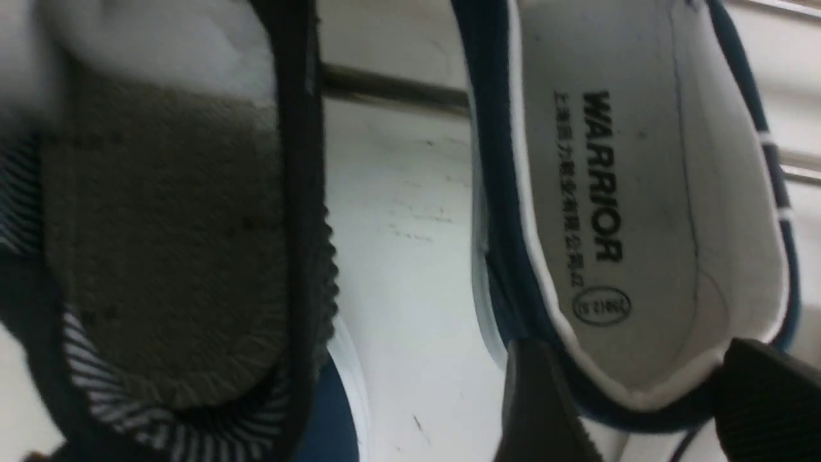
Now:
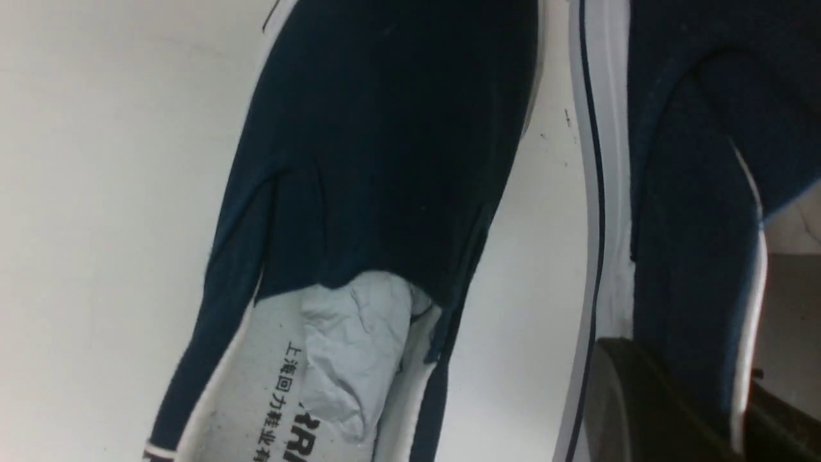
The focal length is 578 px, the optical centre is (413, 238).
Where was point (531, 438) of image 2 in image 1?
out of view
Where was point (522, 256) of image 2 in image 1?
out of view
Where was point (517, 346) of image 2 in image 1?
out of view
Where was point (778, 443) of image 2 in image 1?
on the gripper
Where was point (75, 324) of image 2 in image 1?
out of view
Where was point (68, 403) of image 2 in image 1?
out of view
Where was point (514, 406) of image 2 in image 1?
out of view
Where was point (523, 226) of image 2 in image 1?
out of view
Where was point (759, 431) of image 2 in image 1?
on the gripper
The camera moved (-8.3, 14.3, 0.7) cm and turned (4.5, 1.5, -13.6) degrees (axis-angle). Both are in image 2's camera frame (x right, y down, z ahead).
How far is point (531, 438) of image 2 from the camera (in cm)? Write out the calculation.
Same point in image 1: out of view, so can't triangulate
Estimated depth ≈ 22.8 cm
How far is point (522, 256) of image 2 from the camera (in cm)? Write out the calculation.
Same point in image 1: out of view, so can't triangulate
Estimated depth ≈ 23.7 cm
